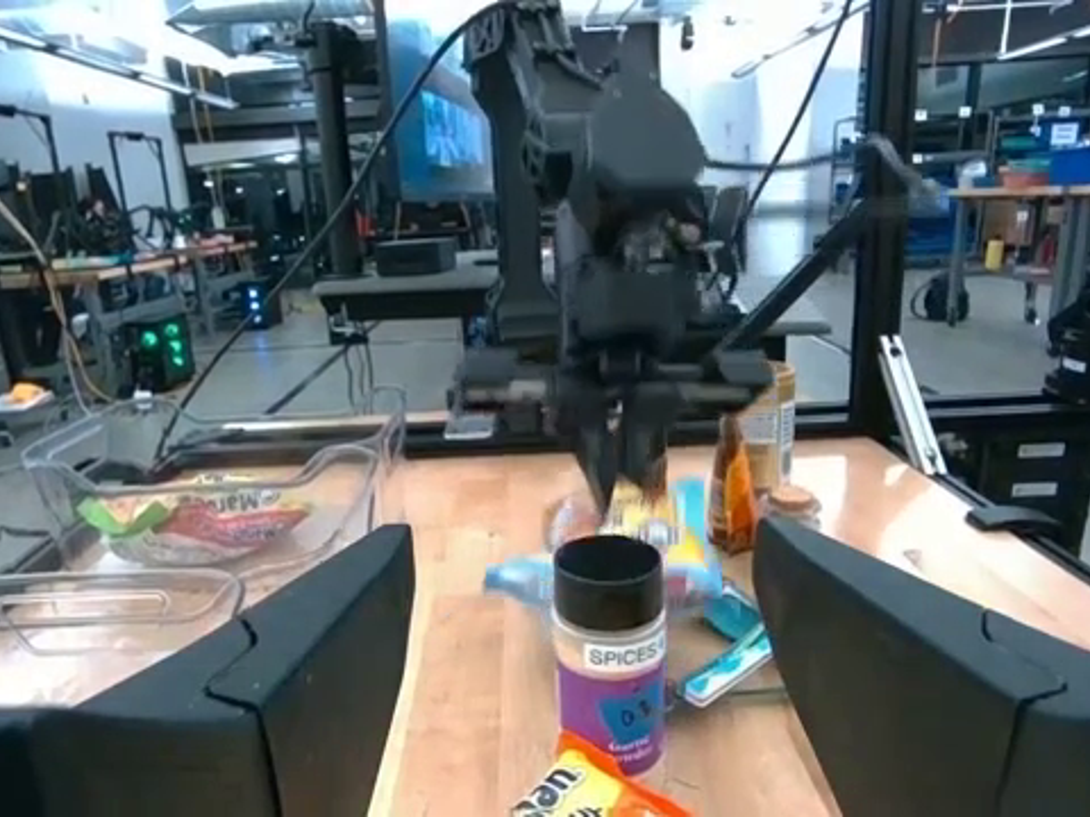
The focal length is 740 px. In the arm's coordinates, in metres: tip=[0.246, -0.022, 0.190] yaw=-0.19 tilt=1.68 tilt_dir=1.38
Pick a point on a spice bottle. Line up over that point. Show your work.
Spice bottle: at (607, 620)
Where the gripper would land: below the image
Error right in the image: about 0.022 m
Error up in the image: about 0.160 m
Image right, in the arm's axes = (cos(yaw), sin(yaw)) = (cos(-0.19), sin(-0.19)) = (0.982, -0.189)
Image up, in the arm's axes = (-sin(yaw), cos(yaw)) = (0.189, 0.982)
Move = error right * image right + error up * image up = 0.022 * (0.982, -0.189) + 0.160 * (0.189, 0.982) = (0.052, 0.153) m
New position = tip + move = (0.246, -0.022) + (0.052, 0.153) = (0.298, 0.131) m
Length of the move = sqrt(0.052^2 + 0.153^2) = 0.162 m
Lined up already (within 0.02 m)? 0.162 >= 0.02, so no
